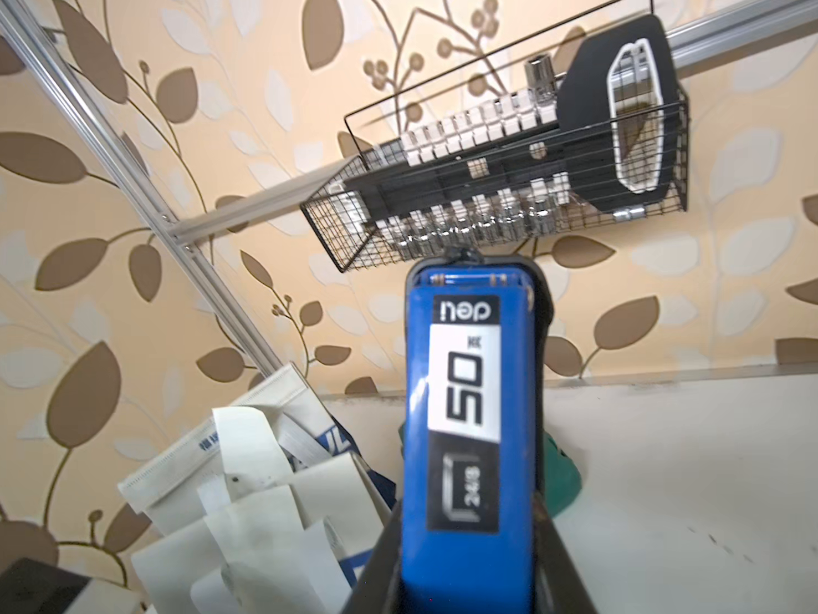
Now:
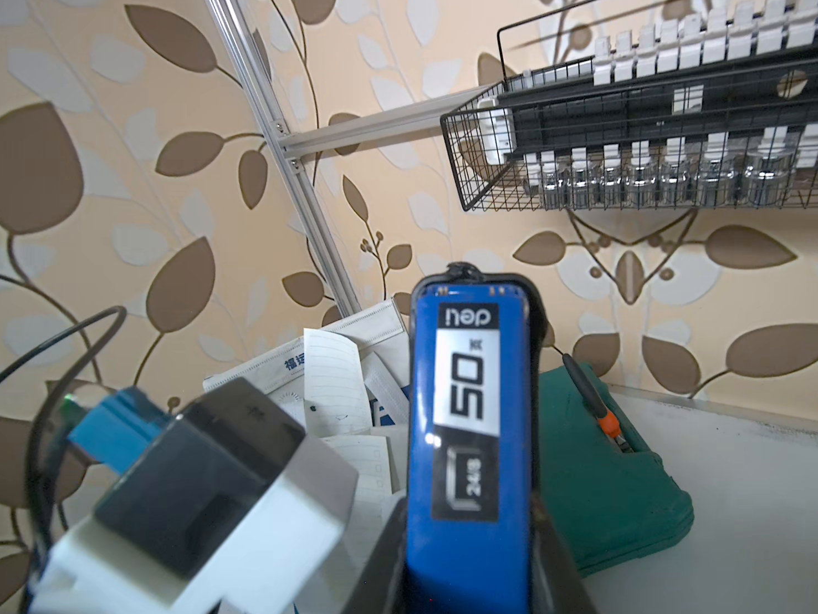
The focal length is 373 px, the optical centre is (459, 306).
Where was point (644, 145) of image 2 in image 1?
[458, 203]
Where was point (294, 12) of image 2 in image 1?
[159, 114]
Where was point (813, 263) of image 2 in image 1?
[627, 253]
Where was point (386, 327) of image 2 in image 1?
[290, 388]
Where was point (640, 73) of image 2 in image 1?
[439, 154]
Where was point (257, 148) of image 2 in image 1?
[146, 241]
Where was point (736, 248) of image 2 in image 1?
[574, 253]
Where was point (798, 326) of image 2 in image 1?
[633, 302]
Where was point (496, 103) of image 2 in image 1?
[342, 187]
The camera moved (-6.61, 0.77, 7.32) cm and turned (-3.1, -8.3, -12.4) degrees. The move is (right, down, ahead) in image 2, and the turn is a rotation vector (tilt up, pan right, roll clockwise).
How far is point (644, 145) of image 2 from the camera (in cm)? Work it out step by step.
Same point in image 1: (458, 203)
Lens distortion: small, but non-square pixels can throw off triangulation
Depth ≈ 28.4 cm
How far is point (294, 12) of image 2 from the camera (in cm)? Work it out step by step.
Same point in image 1: (159, 114)
Lens distortion: small, but non-square pixels can throw off triangulation
Depth ≈ 57.0 cm
